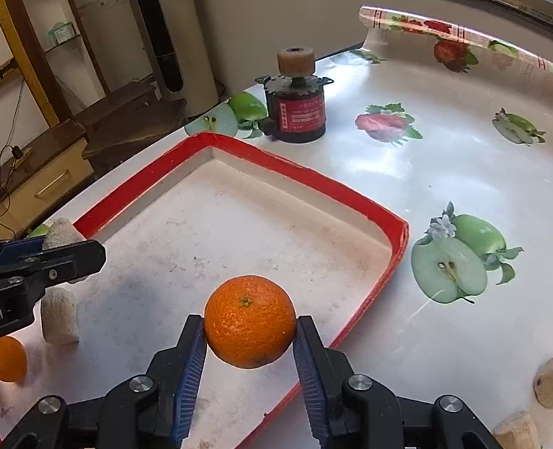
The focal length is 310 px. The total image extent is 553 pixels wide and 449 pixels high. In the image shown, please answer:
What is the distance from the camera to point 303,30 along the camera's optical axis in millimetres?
1370

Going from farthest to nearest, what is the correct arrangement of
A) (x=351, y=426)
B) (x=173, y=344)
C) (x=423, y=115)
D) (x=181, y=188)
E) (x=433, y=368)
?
1. (x=423, y=115)
2. (x=181, y=188)
3. (x=173, y=344)
4. (x=433, y=368)
5. (x=351, y=426)

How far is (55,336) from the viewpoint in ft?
0.524

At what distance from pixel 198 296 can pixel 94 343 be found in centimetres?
8.3

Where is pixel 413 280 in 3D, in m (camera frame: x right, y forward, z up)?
(0.091, 0.191, -0.036)

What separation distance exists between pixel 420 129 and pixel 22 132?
2.085m

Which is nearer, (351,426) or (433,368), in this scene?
(351,426)

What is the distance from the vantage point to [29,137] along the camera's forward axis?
4.778ft

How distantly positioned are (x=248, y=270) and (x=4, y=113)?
6.621 feet

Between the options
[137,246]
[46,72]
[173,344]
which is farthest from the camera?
[46,72]

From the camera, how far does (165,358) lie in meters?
0.084

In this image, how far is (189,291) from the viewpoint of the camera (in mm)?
200

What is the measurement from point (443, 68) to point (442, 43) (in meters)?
0.047

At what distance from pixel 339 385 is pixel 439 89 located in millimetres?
435

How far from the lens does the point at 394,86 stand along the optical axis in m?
0.380

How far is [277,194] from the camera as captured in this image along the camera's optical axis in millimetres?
251

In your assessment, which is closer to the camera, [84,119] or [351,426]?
[351,426]

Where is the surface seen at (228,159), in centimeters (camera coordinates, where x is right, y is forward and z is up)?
(-4.3, 28.0, 6.0)

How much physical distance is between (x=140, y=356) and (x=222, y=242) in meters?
0.099

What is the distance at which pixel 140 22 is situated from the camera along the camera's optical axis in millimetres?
1404

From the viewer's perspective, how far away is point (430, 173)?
10.14 inches

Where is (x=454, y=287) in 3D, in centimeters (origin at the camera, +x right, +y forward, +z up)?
(12.1, 18.3, -4.0)

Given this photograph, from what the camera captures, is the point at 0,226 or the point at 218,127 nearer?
the point at 218,127
